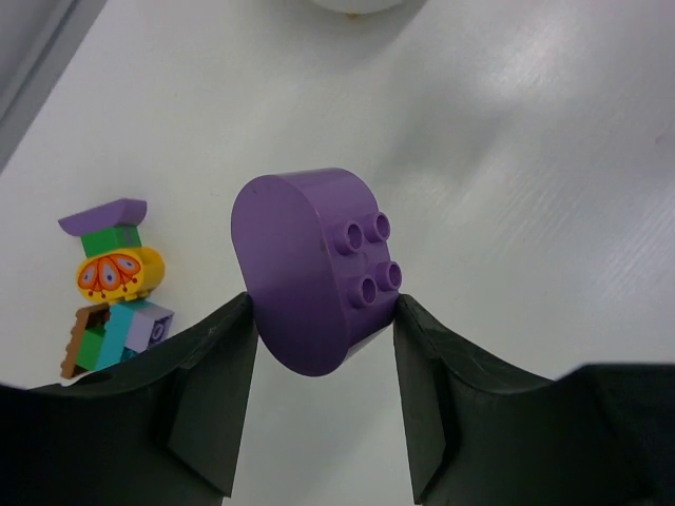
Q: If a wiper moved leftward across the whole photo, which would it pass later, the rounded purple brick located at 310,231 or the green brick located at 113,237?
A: the green brick
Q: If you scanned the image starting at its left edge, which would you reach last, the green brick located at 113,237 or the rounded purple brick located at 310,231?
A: the rounded purple brick
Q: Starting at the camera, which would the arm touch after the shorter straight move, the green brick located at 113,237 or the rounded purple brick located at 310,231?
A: the rounded purple brick
